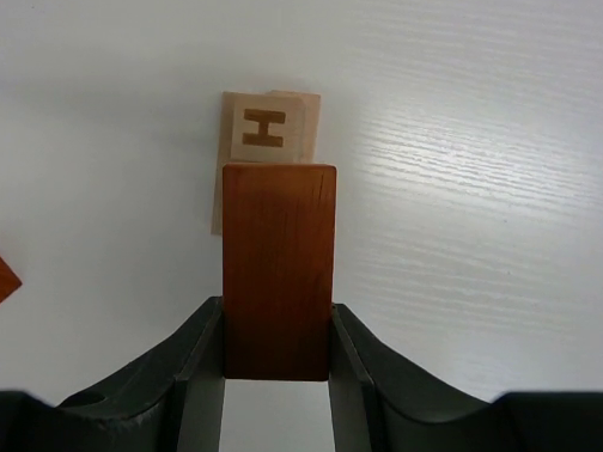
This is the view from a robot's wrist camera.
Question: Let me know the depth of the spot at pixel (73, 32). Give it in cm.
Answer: I'd estimate 25.0 cm.

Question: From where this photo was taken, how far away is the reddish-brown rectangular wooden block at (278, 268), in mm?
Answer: Approximately 127 mm.

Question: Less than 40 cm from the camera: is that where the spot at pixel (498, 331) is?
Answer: yes

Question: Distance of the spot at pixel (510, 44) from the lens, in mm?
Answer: Maybe 236 mm.

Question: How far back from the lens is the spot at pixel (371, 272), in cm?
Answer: I'd say 26.0 cm.

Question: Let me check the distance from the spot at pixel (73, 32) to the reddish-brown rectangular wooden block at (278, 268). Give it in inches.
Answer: Looks like 8.1 in.

